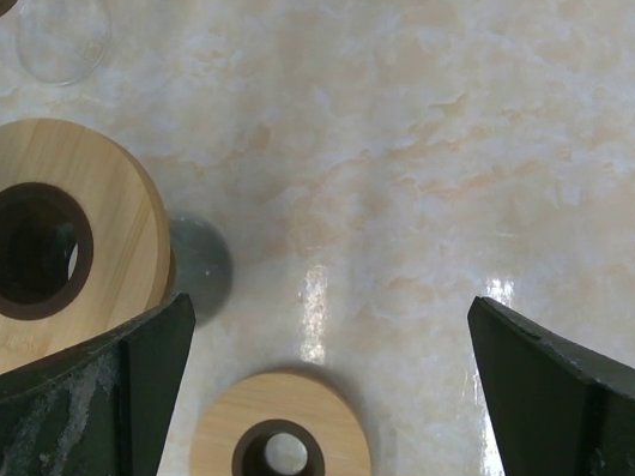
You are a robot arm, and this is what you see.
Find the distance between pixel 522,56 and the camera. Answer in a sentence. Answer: Along the camera's viewing axis, pixel 522,56 is 324 millimetres out.
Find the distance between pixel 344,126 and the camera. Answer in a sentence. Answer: Along the camera's viewing axis, pixel 344,126 is 341 millimetres out.
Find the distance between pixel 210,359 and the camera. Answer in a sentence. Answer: Along the camera's viewing axis, pixel 210,359 is 342 millimetres out.
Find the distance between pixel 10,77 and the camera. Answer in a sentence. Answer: Along the camera's viewing axis, pixel 10,77 is 391 millimetres out.
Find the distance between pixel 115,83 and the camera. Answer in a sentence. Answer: Along the camera's viewing axis, pixel 115,83 is 375 millimetres out.
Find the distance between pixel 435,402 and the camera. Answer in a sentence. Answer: Along the camera's viewing axis, pixel 435,402 is 313 millimetres out.
